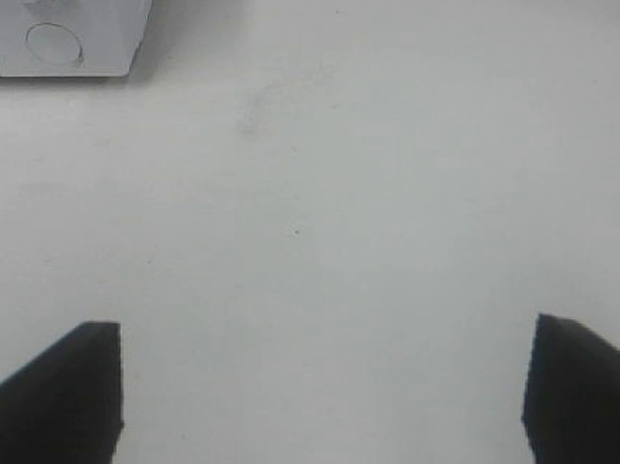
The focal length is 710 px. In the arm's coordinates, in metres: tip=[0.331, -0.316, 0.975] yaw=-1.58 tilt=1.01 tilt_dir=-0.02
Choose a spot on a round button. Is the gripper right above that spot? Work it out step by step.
Round button: at (51, 43)
Going straight down, the gripper lands: below the picture
Error right in the picture: about -0.177 m
Error up in the picture: about 0.327 m
Picture right, in the arm's axes = (cos(yaw), sin(yaw)) = (cos(-1.58), sin(-1.58)) = (-0.009, -1.000)
Picture up, in the arm's axes = (-sin(yaw), cos(yaw)) = (1.000, -0.009)
Move = error right * picture right + error up * picture up = -0.177 * (-0.009, -1.000) + 0.327 * (1.000, -0.009) = (0.329, 0.174) m
Target = tip + move = (0.331, -0.316) + (0.329, 0.174) = (0.660, -0.142) m
Distance to move = sqrt(0.329^2 + 0.174^2) = 0.372 m
Lined up (within 0.02 m)? 0.372 >= 0.02, so no
